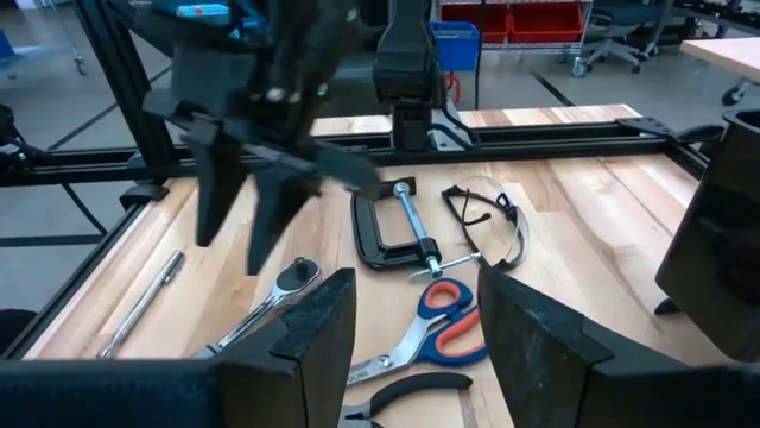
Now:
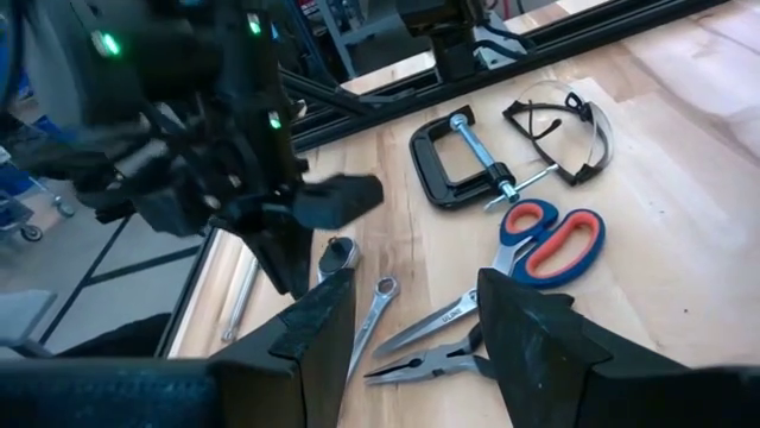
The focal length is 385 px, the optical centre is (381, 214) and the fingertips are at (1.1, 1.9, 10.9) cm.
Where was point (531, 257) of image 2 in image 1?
[442, 333]
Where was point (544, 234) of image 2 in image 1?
[457, 315]
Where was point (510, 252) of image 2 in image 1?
[424, 325]
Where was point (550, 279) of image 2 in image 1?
[454, 359]
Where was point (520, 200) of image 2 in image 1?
[442, 277]
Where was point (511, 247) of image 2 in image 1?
[426, 320]
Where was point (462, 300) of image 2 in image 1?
[371, 363]
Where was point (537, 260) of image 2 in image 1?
[446, 338]
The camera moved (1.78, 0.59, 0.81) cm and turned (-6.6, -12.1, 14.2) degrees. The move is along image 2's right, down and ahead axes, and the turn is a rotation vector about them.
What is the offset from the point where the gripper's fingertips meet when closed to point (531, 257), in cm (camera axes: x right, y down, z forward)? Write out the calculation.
Same point in image 1: (442, 333)
Lens distortion: small
Without the rotation = (442, 333) rotated by (6.6, 12.1, -14.2) degrees = (550, 263)
Parallax in x = 550 − 531 = 19 px
Pixels from centre = 550 − 381 = 169 px
Depth = (focal length × move right − pixels from centre × move ahead) / parallax = (385 × 1.78 − 169 × 0.81) / 19 = (685.3 − 136.89) / 19 = 548.41 / 19 = 28.9 cm
Right of the camera = (x − centre x) × depth / focal length = (531 − 381) × 28.9 / 385 = 11.3 cm
Down from the camera = (y − centre y) × depth / focal length = (257 − 214) × 28.9 / 385 = 3.2 cm
Offset = (right, down, depth) − fingertips = (11.3, 3.2, 28.9) − (1.1, 1.9, 10.9) = (10.2, 1.3, 18.0) cm
Between the fingers? no
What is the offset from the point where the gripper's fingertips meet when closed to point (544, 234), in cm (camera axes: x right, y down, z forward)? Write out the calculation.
Same point in image 1: (457, 315)
Lens distortion: small
Without the rotation = (457, 315) rotated by (6.6, 12.1, -14.2) degrees = (562, 242)
Parallax in x = 562 − 544 = 18 px
Pixels from centre = 562 − 381 = 181 px
Depth = (focal length × move right − pixels from centre × move ahead) / parallax = (385 × 1.78 − 181 × 0.81) / 18 = (685.3 − 146.61) / 18 = 538.69 / 18 = 29.9 cm
Right of the camera = (x − centre x) × depth / focal length = (544 − 381) × 29.9 / 385 = 12.7 cm
Down from the camera = (y − centre y) × depth / focal length = (234 − 214) × 29.9 / 385 = 1.6 cm
Offset = (right, down, depth) − fingertips = (12.7, 1.6, 29.9) − (1.1, 1.9, 10.9) = (11.6, -0.3, 19.0) cm
Between the fingers? no
